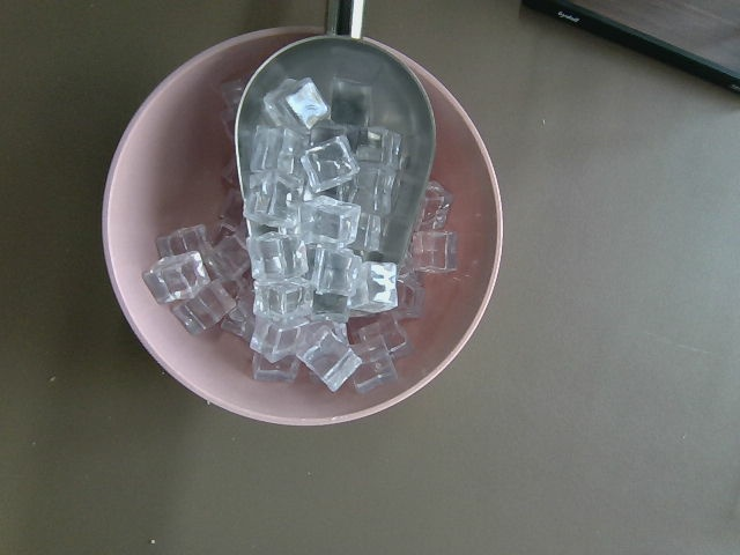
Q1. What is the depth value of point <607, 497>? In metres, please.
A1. ~0.400 metres

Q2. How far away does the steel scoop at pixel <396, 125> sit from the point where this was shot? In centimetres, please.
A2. ~27.5 centimetres

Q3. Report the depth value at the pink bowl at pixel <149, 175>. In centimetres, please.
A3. ~28.1 centimetres

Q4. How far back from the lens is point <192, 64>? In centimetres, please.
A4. ~25.6 centimetres

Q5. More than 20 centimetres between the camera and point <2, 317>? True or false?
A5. True

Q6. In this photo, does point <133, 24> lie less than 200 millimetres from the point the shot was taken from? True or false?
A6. False

